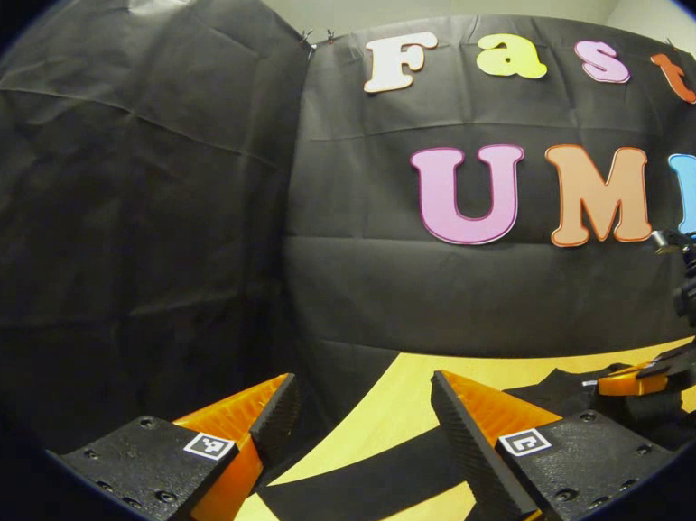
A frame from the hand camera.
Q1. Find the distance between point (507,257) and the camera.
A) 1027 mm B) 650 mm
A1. B) 650 mm

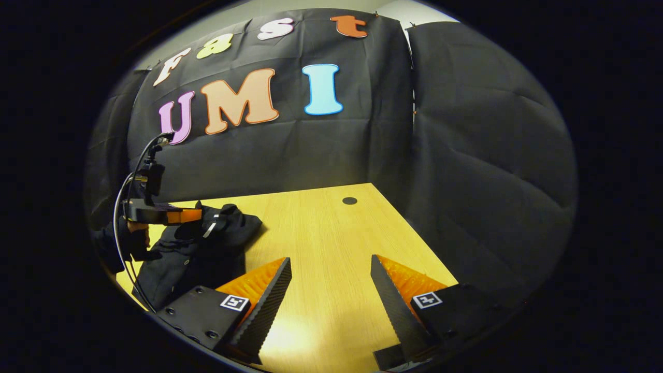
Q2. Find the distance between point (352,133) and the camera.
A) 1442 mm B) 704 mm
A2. B) 704 mm

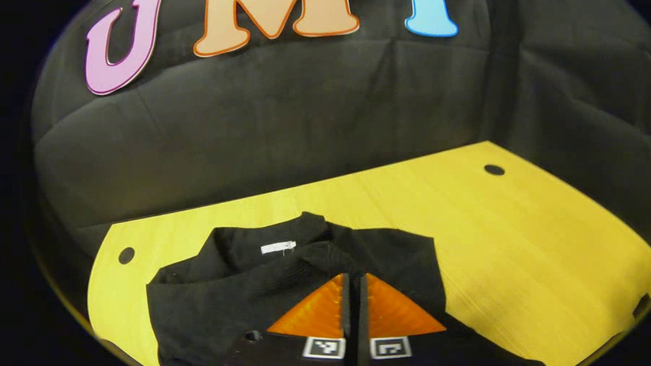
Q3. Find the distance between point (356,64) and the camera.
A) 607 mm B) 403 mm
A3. B) 403 mm

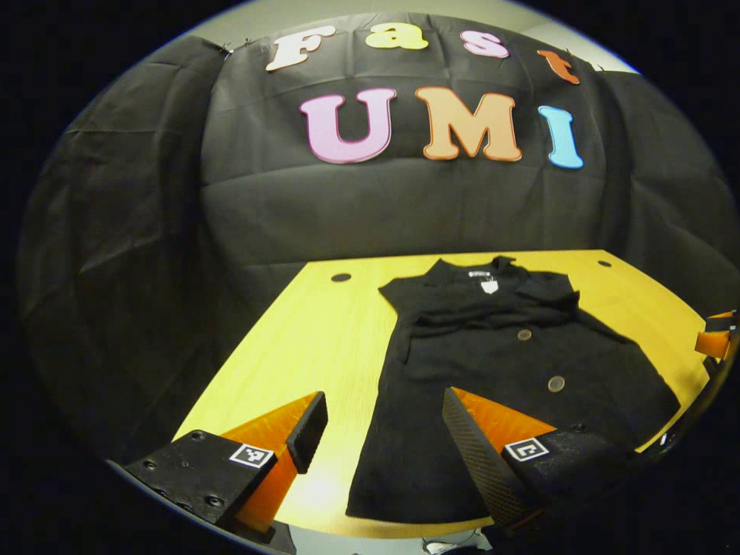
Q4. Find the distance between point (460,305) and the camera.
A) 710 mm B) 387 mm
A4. B) 387 mm

